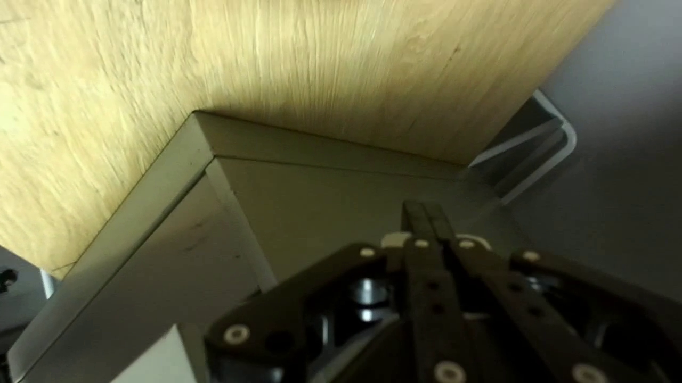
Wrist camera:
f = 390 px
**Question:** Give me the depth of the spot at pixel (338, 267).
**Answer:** approximately 0.112 m

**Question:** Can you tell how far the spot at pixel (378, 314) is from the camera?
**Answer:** approximately 0.124 m

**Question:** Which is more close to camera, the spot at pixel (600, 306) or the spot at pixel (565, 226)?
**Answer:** the spot at pixel (600, 306)

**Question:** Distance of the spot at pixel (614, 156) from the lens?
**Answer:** approximately 0.890 m

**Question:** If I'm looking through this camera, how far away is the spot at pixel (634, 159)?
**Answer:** approximately 0.860 m

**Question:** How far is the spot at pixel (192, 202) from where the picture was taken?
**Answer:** approximately 0.245 m

